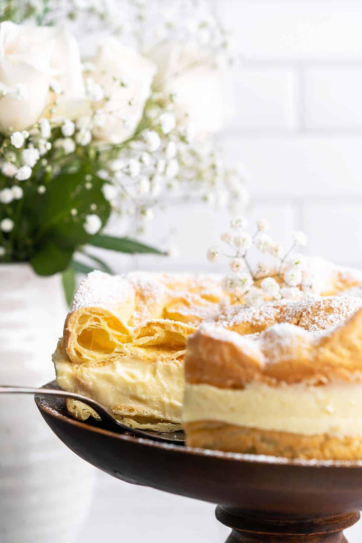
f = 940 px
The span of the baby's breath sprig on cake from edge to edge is 0.06m.
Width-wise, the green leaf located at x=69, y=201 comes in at 0.04m.
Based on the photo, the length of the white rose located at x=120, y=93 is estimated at 0.06m.
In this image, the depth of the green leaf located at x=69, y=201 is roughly 0.63m.
